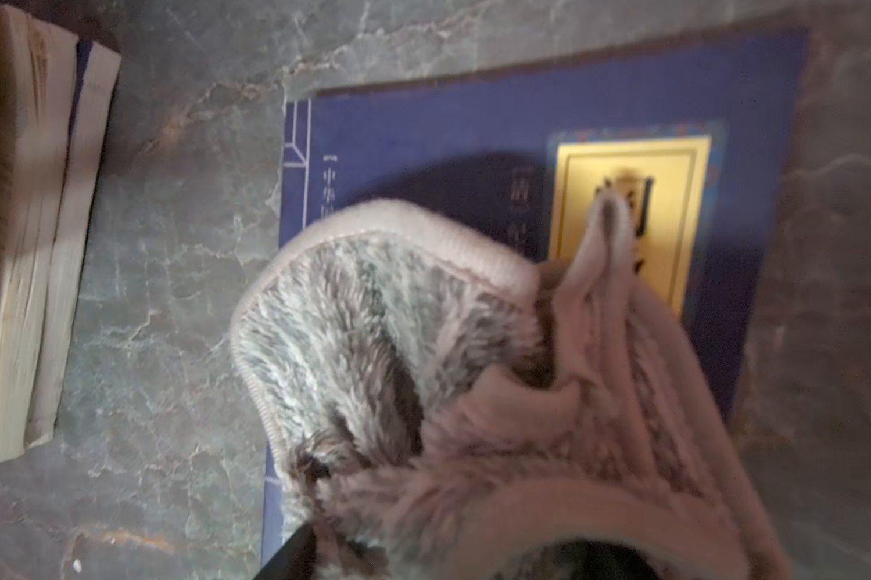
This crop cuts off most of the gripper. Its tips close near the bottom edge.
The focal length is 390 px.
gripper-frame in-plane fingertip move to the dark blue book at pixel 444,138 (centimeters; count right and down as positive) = (-0.3, -8.3)
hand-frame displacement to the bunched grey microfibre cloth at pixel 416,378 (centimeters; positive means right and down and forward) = (-0.9, -3.8, 1.3)
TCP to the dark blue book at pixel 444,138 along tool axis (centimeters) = 6.0
